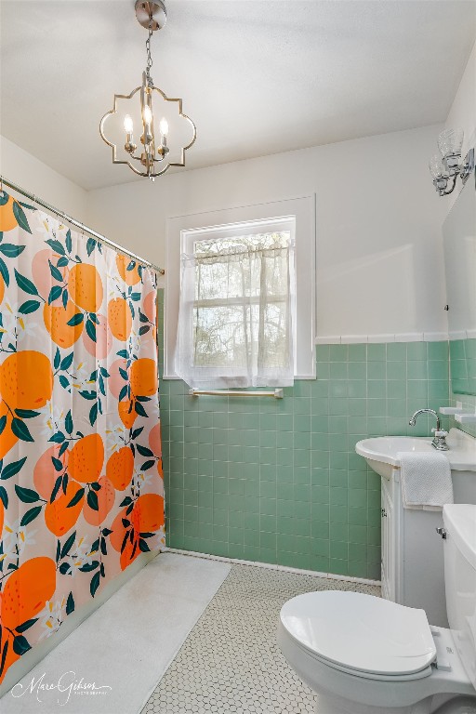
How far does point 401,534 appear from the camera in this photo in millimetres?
1560

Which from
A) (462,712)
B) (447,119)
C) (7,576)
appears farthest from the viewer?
(447,119)

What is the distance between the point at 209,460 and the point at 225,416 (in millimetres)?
296

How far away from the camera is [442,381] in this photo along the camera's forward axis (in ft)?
6.84

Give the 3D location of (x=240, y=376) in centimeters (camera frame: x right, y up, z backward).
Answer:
(1, -12, -241)

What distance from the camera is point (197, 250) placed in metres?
2.63

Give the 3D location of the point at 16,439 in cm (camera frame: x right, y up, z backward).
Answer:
(-82, -30, -146)

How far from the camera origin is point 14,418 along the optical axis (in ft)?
4.78

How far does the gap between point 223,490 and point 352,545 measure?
0.80m

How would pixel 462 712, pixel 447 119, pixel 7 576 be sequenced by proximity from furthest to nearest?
pixel 447 119 → pixel 7 576 → pixel 462 712

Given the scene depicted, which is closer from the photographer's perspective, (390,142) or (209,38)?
(209,38)

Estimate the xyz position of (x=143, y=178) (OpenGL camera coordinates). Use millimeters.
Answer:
(-647, 1221, -2721)

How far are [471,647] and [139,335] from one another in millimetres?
1990

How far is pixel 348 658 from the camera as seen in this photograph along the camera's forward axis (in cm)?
101

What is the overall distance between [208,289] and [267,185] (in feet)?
2.39

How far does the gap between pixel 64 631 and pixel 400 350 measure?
82.3 inches

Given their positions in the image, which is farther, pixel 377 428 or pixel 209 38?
pixel 377 428

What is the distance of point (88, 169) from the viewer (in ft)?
8.48

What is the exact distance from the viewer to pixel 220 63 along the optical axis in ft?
5.64

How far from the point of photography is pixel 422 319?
6.95ft

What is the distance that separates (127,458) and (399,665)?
1.58m

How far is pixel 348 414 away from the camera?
222cm
